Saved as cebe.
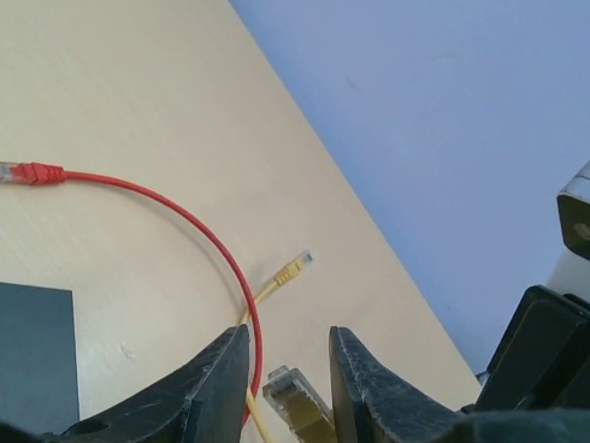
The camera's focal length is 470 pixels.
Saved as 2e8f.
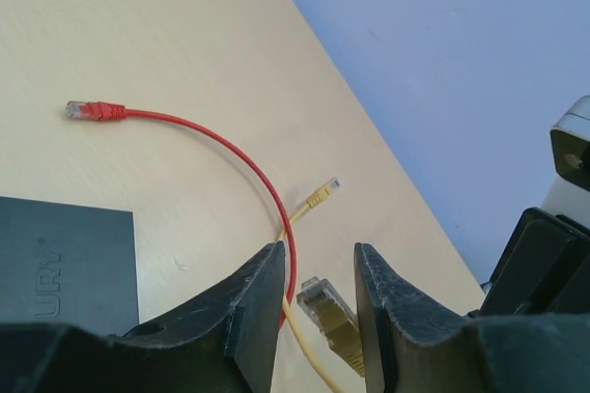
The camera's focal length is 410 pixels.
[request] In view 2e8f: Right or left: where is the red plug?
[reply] Left.
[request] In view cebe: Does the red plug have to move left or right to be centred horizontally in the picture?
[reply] Right.
